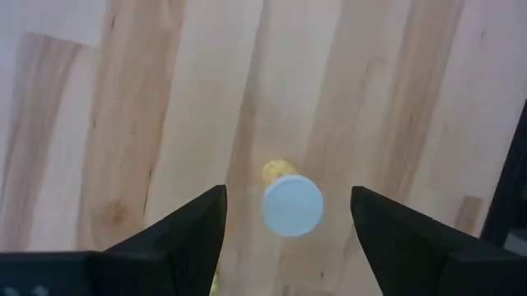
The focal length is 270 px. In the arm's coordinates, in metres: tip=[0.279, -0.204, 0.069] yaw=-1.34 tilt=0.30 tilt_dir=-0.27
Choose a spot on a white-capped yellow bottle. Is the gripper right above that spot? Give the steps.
White-capped yellow bottle: pixel (293, 204)
Going straight down, the gripper lands at: (287, 193)
Gap right in the image ~ 0.003 m
Gap up in the image ~ -0.005 m
Image right, in the arm's axes = (cos(yaw), sin(yaw)) = (cos(-1.34), sin(-1.34)) = (0.229, -0.973)
Image up, in the arm's axes = (-sin(yaw), cos(yaw)) = (0.973, 0.229)
Move = gap right * image right + gap up * image up = 0.003 * (0.229, -0.973) + (-0.005) * (0.973, 0.229) = (-0.004, -0.004) m
New position = tip + move = (0.279, -0.204) + (-0.004, -0.004) = (0.275, -0.208) m
Distance to move = sqrt((-0.004)**2 + (-0.004)**2) = 0.006 m
Lined up (within 0.02 m)? 0.006 < 0.02, so yes
